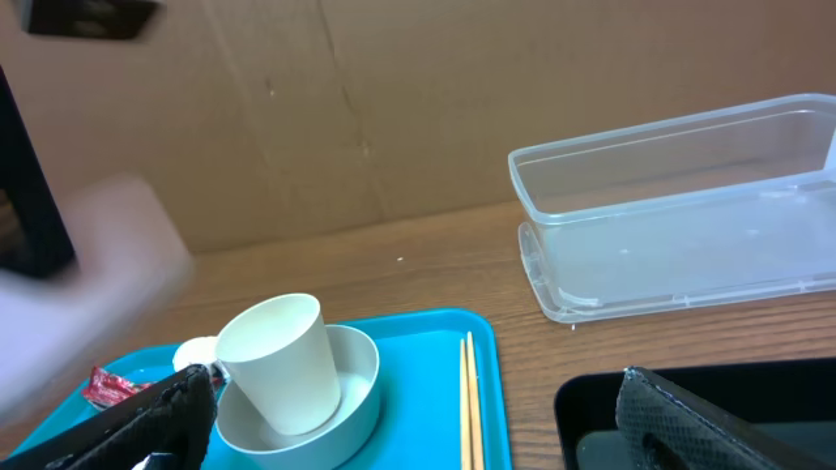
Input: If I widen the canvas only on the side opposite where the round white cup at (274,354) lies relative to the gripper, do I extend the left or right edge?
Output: Right.
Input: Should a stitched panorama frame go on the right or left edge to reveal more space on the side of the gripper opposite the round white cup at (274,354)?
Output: Right.
